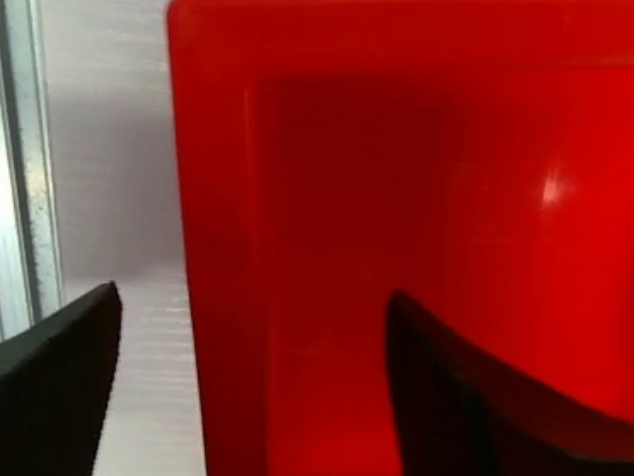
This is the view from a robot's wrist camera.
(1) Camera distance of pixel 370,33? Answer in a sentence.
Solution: The distance from the camera to pixel 370,33 is 3.4 inches.
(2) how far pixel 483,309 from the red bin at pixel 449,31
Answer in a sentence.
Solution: Pixel 483,309 and the red bin at pixel 449,31 are 4.5 inches apart.
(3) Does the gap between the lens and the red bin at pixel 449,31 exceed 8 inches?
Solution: No
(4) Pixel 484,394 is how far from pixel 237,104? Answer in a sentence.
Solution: The distance from pixel 237,104 to pixel 484,394 is 2.0 inches.
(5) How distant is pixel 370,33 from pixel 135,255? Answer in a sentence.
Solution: The distance from pixel 135,255 to pixel 370,33 is 4.2 inches.
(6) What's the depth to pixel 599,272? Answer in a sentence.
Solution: The distance between the lens and pixel 599,272 is 7.3 inches.
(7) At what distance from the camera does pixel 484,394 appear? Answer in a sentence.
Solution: The distance between the lens and pixel 484,394 is 3.5 inches.
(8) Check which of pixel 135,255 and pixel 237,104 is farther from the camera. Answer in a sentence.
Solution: Comparing pixel 237,104 and pixel 135,255, the more distant object is pixel 135,255.
